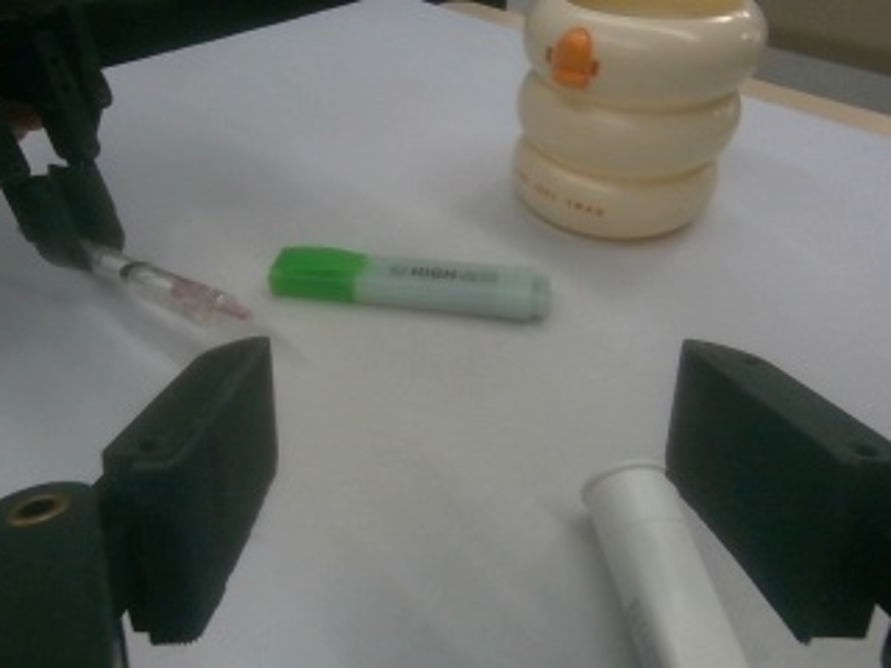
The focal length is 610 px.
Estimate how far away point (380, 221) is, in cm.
31.5
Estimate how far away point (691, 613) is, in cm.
14.4
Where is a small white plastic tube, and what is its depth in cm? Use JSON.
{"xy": [680, 630], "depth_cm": 14.2}
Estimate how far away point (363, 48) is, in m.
0.507
